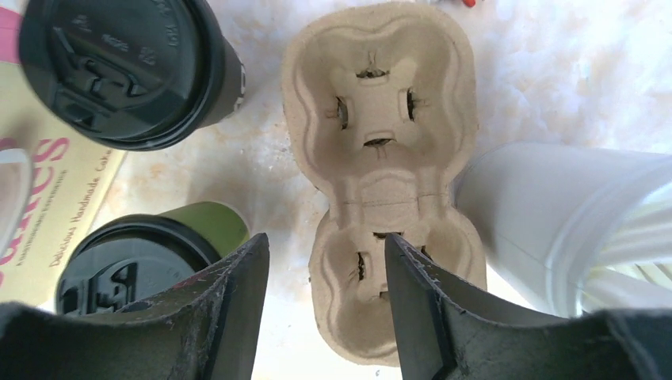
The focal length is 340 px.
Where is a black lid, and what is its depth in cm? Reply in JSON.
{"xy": [146, 252], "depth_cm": 17.1}
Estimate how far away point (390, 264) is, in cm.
13.6
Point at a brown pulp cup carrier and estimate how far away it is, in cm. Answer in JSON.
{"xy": [379, 77], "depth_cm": 22.6}
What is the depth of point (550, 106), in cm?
26.9
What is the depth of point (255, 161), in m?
0.280
